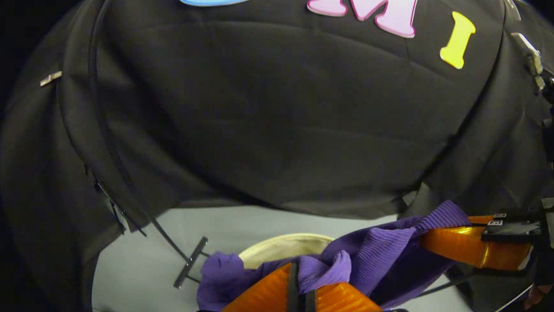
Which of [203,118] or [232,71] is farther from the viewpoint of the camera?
[203,118]

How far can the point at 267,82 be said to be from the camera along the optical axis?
55.9 centimetres

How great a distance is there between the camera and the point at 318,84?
0.556 m

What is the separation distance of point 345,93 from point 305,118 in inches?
6.10

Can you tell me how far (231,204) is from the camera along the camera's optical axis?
38.79 inches

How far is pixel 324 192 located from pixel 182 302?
859mm

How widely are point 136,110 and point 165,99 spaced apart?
14.3cm

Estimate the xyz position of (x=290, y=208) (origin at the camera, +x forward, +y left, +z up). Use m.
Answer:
(0.985, -0.062, -0.296)

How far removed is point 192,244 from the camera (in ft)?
2.706

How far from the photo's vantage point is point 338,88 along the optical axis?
559 mm

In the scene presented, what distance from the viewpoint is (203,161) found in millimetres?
756

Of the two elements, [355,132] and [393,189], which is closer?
[355,132]

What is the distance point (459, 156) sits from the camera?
72.2 cm

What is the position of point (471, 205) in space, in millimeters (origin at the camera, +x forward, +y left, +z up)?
(641, -963, -266)

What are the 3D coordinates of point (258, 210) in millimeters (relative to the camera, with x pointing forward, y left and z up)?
(1005, 101, -312)

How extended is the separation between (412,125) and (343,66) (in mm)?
387

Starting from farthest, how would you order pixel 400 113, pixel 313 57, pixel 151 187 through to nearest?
pixel 151 187 > pixel 400 113 > pixel 313 57

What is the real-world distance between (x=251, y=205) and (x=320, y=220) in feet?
1.247

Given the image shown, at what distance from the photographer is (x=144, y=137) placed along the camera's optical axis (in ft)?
2.188

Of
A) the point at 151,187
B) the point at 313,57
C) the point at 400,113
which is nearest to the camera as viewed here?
the point at 313,57

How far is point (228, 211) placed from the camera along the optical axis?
38.63 inches

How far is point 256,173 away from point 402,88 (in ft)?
2.115

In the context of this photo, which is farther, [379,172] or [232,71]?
[379,172]
